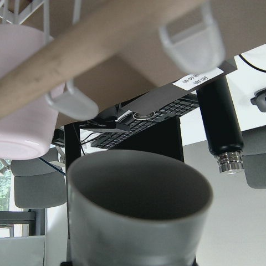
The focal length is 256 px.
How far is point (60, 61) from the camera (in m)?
0.077
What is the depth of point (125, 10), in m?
0.064
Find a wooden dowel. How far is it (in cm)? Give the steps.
Position in the image: (55, 72)
Endpoints: (46, 45), (66, 80)
Size in the image = sqrt((66 - 46)^2 + (80 - 45)^2) = 40 px
Physical size ≈ 1.2 cm
Depth = focal length * physical size / size in the image = 256 * 1.2 / 40 = 7.7 cm
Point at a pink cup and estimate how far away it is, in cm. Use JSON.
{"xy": [2, 55], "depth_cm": 17.4}
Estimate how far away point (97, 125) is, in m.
0.694
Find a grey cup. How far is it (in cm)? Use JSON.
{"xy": [138, 204], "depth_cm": 15.5}
